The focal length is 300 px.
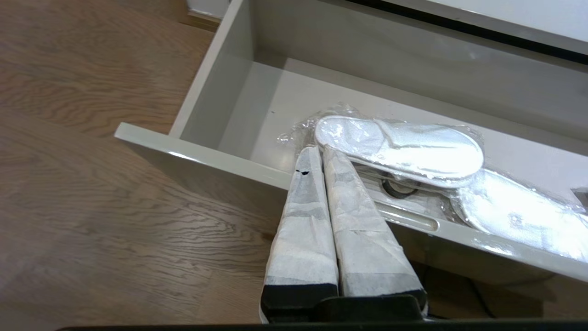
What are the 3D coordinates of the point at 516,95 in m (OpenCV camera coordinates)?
(0.373, -0.127, 0.498)

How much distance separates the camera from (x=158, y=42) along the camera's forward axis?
3.521 ft

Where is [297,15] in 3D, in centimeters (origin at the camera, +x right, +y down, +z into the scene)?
(0.4, -24.8, 47.4)

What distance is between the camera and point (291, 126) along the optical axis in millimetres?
553

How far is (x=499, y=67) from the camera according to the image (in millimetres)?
450

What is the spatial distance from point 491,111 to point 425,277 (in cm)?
50.8

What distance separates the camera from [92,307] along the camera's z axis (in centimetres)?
80.7

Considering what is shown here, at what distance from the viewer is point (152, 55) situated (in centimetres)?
105.4

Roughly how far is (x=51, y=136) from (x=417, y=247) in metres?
1.123

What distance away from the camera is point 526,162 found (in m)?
0.556

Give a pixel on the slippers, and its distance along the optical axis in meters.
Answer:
(399, 144), 0.483 meters

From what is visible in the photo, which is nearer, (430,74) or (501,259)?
(501,259)

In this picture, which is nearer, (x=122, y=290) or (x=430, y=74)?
(x=430, y=74)

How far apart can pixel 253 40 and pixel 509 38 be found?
403mm

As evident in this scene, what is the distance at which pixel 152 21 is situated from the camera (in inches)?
43.36

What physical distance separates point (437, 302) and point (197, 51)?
1123 mm

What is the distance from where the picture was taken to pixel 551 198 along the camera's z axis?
1.703ft
